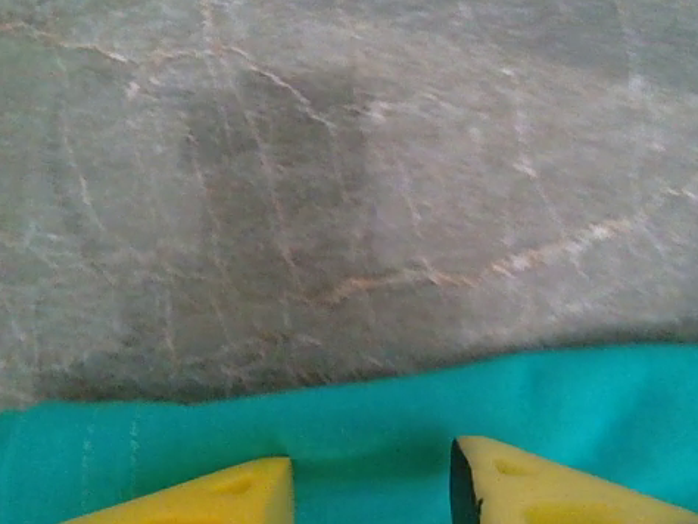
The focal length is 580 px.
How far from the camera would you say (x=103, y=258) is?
9.4cm

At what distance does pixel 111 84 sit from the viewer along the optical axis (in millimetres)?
89

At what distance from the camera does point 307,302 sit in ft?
0.327

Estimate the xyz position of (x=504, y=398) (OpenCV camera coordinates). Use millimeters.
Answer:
(28, 24, 102)

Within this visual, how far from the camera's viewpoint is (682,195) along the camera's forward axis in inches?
4.11

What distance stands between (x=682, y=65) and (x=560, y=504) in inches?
3.07

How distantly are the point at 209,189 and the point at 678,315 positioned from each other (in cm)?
9.0

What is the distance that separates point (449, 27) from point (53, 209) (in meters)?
0.070

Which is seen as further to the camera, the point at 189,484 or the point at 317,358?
the point at 317,358

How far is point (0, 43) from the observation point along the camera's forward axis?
8.6 centimetres

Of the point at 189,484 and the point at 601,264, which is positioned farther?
the point at 601,264

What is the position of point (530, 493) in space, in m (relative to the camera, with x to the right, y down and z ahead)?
(0.023, 0.029, 0.072)

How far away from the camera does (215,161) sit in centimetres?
9.3

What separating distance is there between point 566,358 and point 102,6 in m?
0.097

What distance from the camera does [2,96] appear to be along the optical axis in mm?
88

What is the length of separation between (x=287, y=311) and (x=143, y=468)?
1.34 inches

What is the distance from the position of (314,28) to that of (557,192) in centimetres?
5.0

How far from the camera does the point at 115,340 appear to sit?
0.319 feet

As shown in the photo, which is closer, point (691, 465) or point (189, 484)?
point (189, 484)

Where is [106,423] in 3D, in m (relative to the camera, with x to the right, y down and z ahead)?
(-0.039, 0.026, 0.094)

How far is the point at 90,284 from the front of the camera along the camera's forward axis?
0.095 metres
